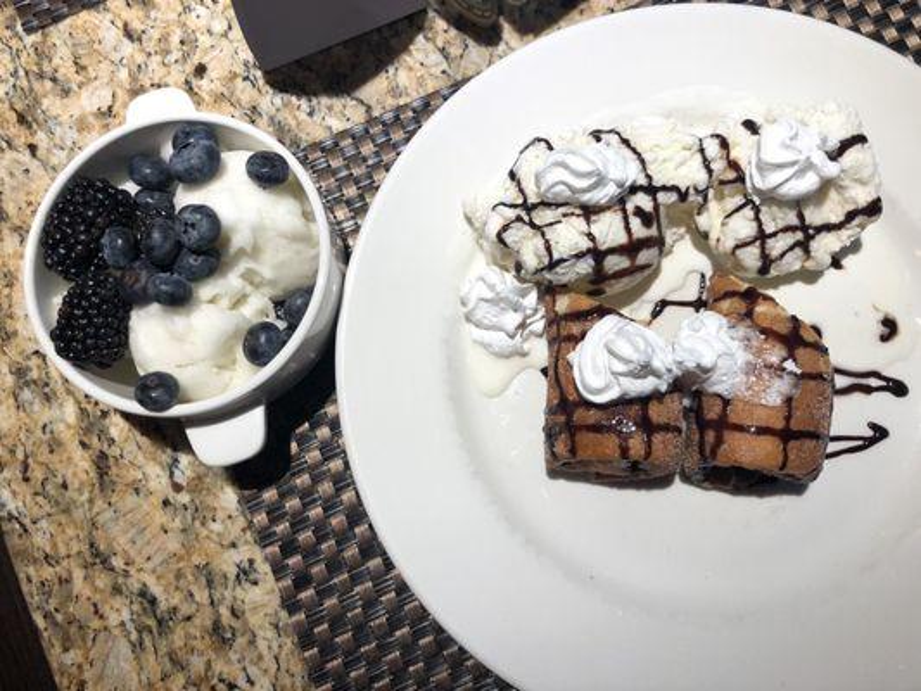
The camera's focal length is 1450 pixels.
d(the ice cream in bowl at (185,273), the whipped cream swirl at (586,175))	151mm
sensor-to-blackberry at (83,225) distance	514mm
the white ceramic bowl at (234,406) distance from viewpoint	531mm
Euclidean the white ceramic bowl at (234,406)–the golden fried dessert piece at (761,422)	198mm
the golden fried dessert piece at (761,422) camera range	548mm
